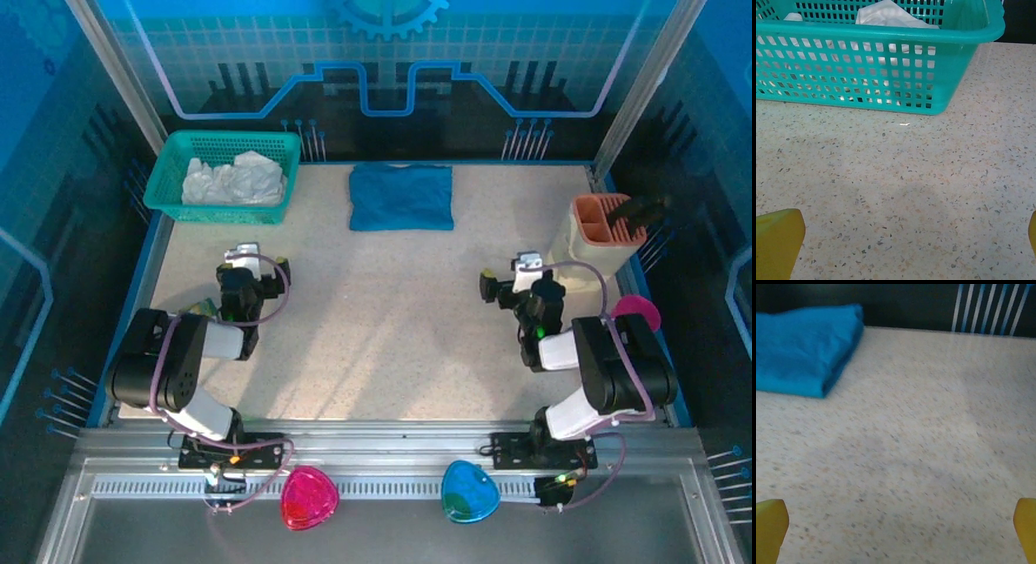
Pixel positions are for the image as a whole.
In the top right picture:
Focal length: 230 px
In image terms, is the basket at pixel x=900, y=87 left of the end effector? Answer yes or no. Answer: Yes
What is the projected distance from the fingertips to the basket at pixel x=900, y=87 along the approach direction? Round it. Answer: 6 inches
